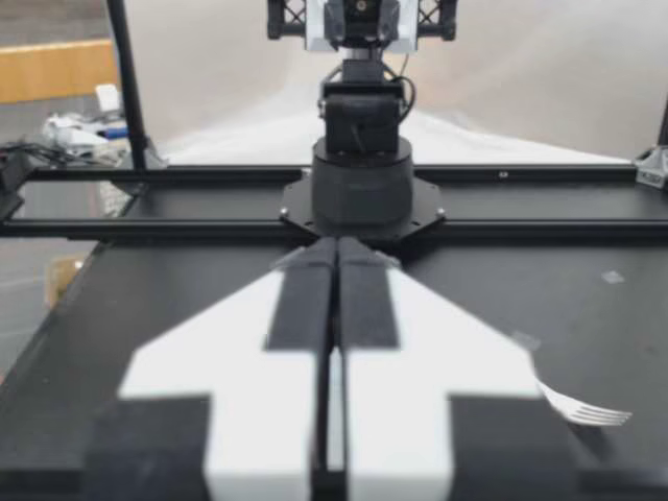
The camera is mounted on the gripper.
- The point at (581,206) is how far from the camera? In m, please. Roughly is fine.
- Close to 0.91 meters.
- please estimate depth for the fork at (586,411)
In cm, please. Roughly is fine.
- Roughly 53 centimeters.
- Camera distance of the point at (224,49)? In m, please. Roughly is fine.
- It's 0.98 meters away.
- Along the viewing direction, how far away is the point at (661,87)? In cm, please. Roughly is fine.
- About 102 centimeters from the camera.
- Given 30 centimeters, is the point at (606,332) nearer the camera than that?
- No
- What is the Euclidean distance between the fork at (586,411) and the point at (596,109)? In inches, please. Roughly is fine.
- Close to 27 inches.
